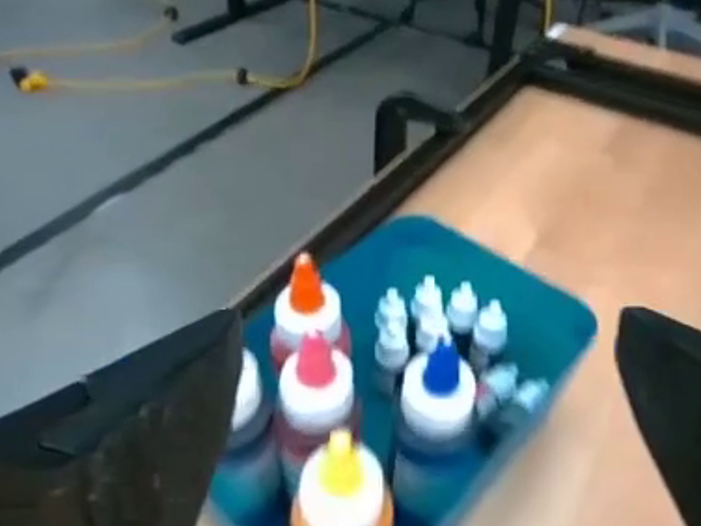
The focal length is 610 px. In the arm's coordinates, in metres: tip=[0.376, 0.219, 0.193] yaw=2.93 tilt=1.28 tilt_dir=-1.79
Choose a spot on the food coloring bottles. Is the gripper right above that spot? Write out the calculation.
Food coloring bottles: pixel (338, 403)
Where the gripper would land: below the image
Gap right in the image ≈ -0.023 m
Gap up in the image ≈ 0.064 m
Image right, in the arm's axes = (cos(yaw), sin(yaw)) = (cos(2.93), sin(2.93)) = (-0.978, 0.210)
Image up, in the arm's axes = (-sin(yaw), cos(yaw)) = (-0.210, -0.978)
Move = gap right * image right + gap up * image up = -0.023 * (-0.978, 0.210) + 0.064 * (-0.210, -0.978) = (0.009, -0.067) m
Target = tip + move = (0.376, 0.219) + (0.009, -0.067) = (0.385, 0.152) m
Length of the move = sqrt(0.009^2 + (-0.067)^2) = 0.068 m
Lined up (within 0.02 m)? 0.068 >= 0.02, so no
